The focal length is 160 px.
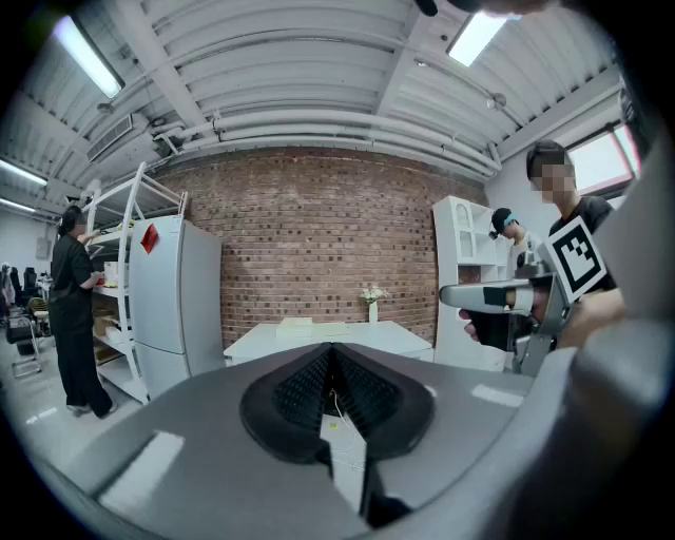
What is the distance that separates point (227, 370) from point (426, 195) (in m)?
2.13

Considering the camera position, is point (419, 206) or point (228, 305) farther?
point (419, 206)

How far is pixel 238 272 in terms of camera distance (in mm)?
1322

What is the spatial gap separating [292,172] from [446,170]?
6.625 ft

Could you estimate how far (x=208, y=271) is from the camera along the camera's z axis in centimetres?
105.3

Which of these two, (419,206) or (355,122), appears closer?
(355,122)

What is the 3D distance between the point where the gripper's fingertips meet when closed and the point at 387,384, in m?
0.05

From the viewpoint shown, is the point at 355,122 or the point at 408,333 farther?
the point at 355,122

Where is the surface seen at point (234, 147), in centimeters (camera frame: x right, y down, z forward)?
(-110.7, -134.4, 133.8)

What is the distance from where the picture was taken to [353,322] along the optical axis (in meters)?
1.43

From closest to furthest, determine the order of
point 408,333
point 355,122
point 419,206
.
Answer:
point 408,333
point 355,122
point 419,206

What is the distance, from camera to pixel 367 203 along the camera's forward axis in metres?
1.51

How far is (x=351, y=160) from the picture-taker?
152.7cm

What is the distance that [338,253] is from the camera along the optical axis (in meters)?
1.44

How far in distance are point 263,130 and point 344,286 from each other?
1.69 metres

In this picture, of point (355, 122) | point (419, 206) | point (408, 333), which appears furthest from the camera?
point (419, 206)

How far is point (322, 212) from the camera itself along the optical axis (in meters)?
1.45

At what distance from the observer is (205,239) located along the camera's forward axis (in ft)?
3.25

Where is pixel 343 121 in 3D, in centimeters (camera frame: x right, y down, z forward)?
(8.6, -140.2, 120.2)

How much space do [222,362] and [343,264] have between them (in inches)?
57.50

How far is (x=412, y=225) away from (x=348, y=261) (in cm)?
82.0

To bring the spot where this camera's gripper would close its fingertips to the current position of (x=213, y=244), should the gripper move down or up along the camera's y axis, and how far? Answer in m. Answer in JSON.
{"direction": "up", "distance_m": 0.248}

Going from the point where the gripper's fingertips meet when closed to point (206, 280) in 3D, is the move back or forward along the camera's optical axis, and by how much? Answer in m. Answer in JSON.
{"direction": "forward", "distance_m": 0.910}

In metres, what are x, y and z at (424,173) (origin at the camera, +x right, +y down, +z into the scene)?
(1.120, -1.174, 1.648)

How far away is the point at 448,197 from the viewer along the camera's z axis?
1.29 meters

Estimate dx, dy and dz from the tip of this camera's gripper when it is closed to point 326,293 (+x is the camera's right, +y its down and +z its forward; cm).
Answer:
(-7.9, 18.1, 130.0)

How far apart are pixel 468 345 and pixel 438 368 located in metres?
1.63
